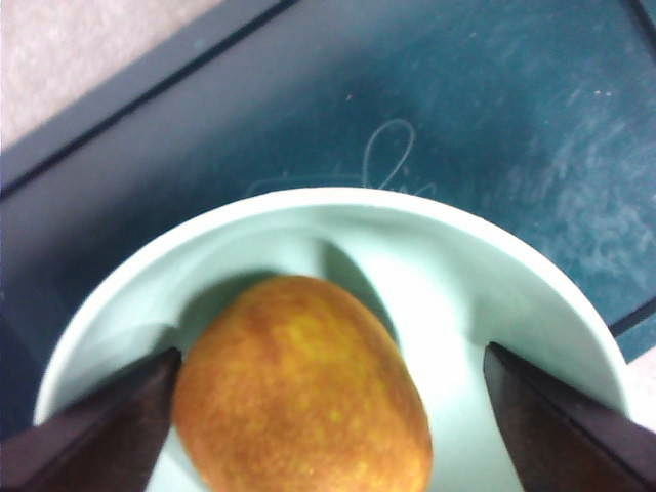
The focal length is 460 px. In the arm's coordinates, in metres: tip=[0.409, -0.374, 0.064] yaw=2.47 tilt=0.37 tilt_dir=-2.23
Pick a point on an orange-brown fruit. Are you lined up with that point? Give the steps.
Orange-brown fruit: pixel (302, 390)
Where the gripper would land: (339, 358)
Gap right in the image ≈ -0.008 m
Gap up in the image ≈ -0.003 m
Image right, in the arm's axes = (cos(yaw), sin(yaw)) = (cos(2.47), sin(2.47)) = (-0.783, 0.622)
Image up, in the arm's axes = (-sin(yaw), cos(yaw)) = (-0.622, -0.783)
Move = gap right × image right + gap up × image up = -0.008 × (-0.783, 0.622) + (-0.003) × (-0.622, -0.783) = (0.008, -0.003) m
Target = tip + move = (0.409, -0.374) + (0.008, -0.003) = (0.417, -0.377) m
Length of the move = √(0.008² + (-0.003)²) = 0.009 m
Lined up (within 0.02 m)? 0.009 < 0.02, so yes
